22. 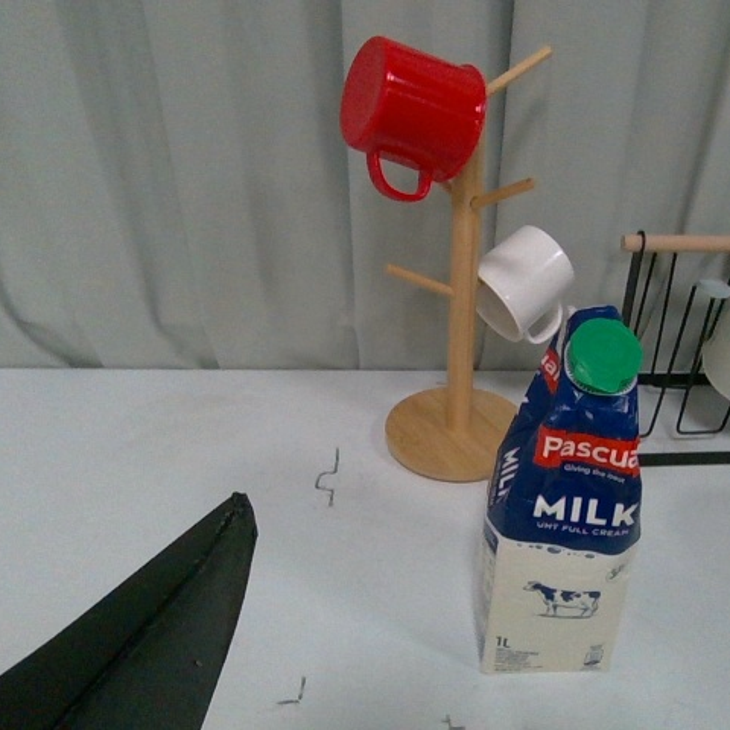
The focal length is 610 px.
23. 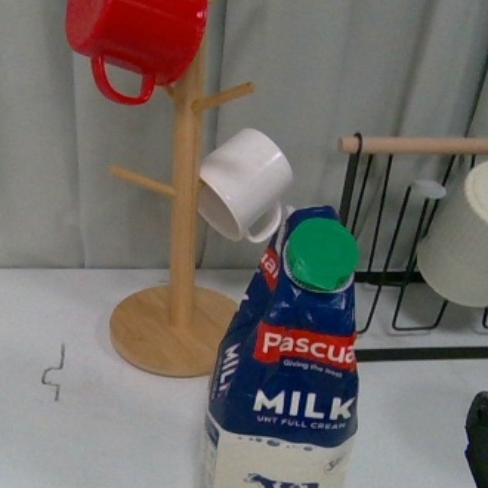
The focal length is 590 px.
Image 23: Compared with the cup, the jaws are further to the right in the image.
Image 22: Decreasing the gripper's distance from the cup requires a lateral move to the right.
